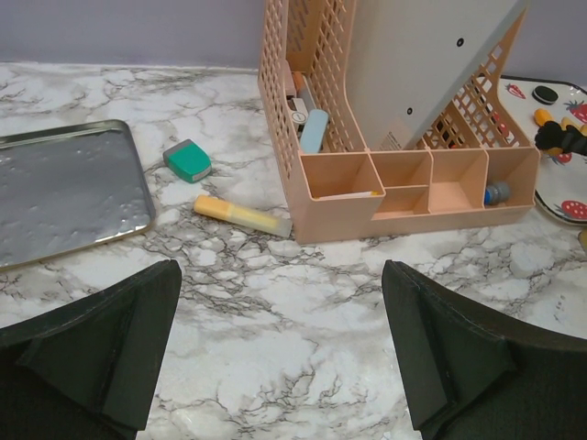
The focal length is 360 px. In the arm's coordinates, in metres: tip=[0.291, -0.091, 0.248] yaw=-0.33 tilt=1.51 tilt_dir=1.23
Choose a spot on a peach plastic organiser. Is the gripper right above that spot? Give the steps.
Peach plastic organiser: pixel (428, 187)
Going straight down, the gripper lands at: (247, 390)
Offset right in the image ≈ 0.197 m
Offset up in the image ≈ 0.220 m
Image right, in the arm's axes = (cos(yaw), sin(yaw)) = (cos(-0.33), sin(-0.33)) = (0.946, -0.324)
Image up, in the arm's axes = (-sin(yaw), cos(yaw)) = (0.324, 0.946)
Move = offset right × image right + offset up × image up = 0.197 × (0.946, -0.324) + 0.220 × (0.324, 0.946) = (0.258, 0.144) m
New position = tip + move = (0.291, -0.091) + (0.258, 0.144) = (0.549, 0.053) m
Length of the move = √(0.258² + 0.144²) = 0.295 m
Lined up (within 0.02 m)? 0.295 ≥ 0.02, so no
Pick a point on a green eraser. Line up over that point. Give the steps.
Green eraser: pixel (186, 159)
Going straight down, the gripper lands at: (247, 390)
Offset right in the image ≈ -0.098 m
Offset up in the image ≈ 0.261 m
Image right, in the arm's axes = (cos(yaw), sin(yaw)) = (cos(-0.33), sin(-0.33)) = (0.946, -0.324)
Image up, in the arm's axes = (-sin(yaw), cos(yaw)) = (0.324, 0.946)
Move = offset right × image right + offset up × image up = -0.098 × (0.946, -0.324) + 0.261 × (0.324, 0.946) = (-0.008, 0.279) m
New position = tip + move = (0.291, -0.091) + (-0.008, 0.279) = (0.283, 0.188) m
Length of the move = √((-0.008)² + 0.279²) = 0.279 m
Already lined up (within 0.02 m)? 0.279 ≥ 0.02, so no
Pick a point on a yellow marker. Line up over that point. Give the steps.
Yellow marker: pixel (211, 206)
Going straight down, the gripper lands at: (247, 390)
Offset right in the image ≈ -0.058 m
Offset up in the image ≈ 0.194 m
Image right, in the arm's axes = (cos(yaw), sin(yaw)) = (cos(-0.33), sin(-0.33)) = (0.946, -0.324)
Image up, in the arm's axes = (-sin(yaw), cos(yaw)) = (0.324, 0.946)
Move = offset right × image right + offset up × image up = -0.058 × (0.946, -0.324) + 0.194 × (0.324, 0.946) = (0.008, 0.202) m
New position = tip + move = (0.291, -0.091) + (0.008, 0.202) = (0.299, 0.111) m
Length of the move = √(0.008² + 0.202²) = 0.202 m
Already lined up (within 0.02 m)? 0.202 ≥ 0.02, so no
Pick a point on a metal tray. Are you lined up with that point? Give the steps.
Metal tray: pixel (74, 190)
Going straight down, the gripper lands at: (247, 390)
Offset right in the image ≈ -0.221 m
Offset up in the image ≈ 0.210 m
Image right, in the arm's axes = (cos(yaw), sin(yaw)) = (cos(-0.33), sin(-0.33)) = (0.946, -0.324)
Image up, in the arm's axes = (-sin(yaw), cos(yaw)) = (0.324, 0.946)
Move = offset right × image right + offset up × image up = -0.221 × (0.946, -0.324) + 0.210 × (0.324, 0.946) = (-0.141, 0.270) m
New position = tip + move = (0.291, -0.091) + (-0.141, 0.270) = (0.150, 0.179) m
Length of the move = √((-0.141)² + 0.270²) = 0.305 m
Lined up (within 0.02 m)? 0.305 ≥ 0.02, so no
